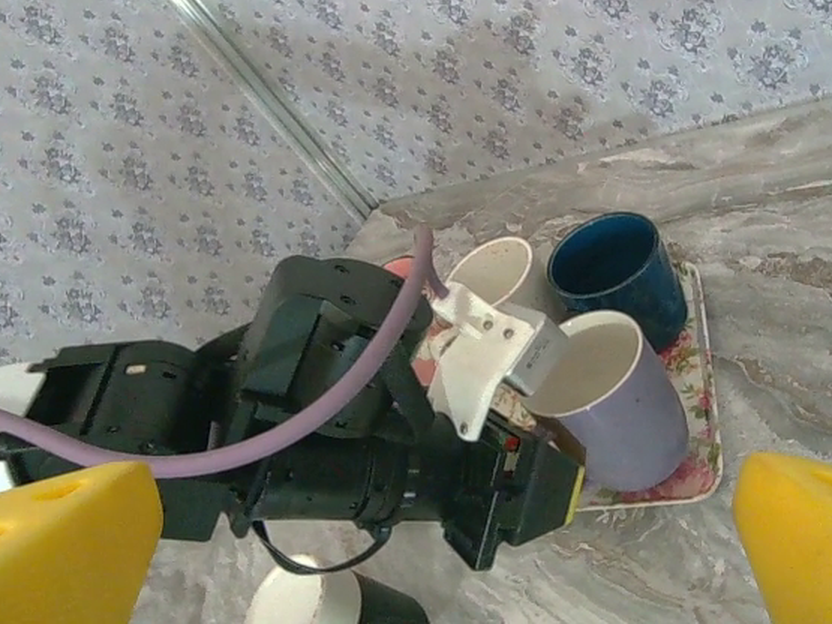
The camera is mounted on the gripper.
Q1. Which side of the cream mug at (487, 281) needs a block so the lavender mug at (619, 398) can't slide sideways into it, left or right, from the camera's view?
A1. right

Q2. A gripper sweeps horizontally across the image from the left edge to the right edge. Which does it pass first, the cream mug at (487, 281) or the lavender mug at (619, 398)?
A2. the cream mug

